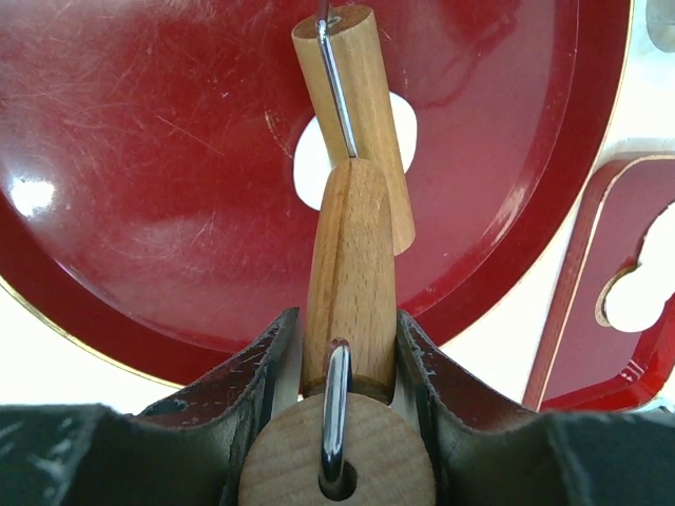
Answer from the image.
Tell me the distance from the viewpoint to the spot at <91, 320>. Measure in centimetres.

19.6

what's the real distance the spot at <667, 146> to the spot at <103, 266>
Measure in centimetres.

35.8

Given 44 centimeters, is the spot at <224, 61> nearer the camera than that?

yes

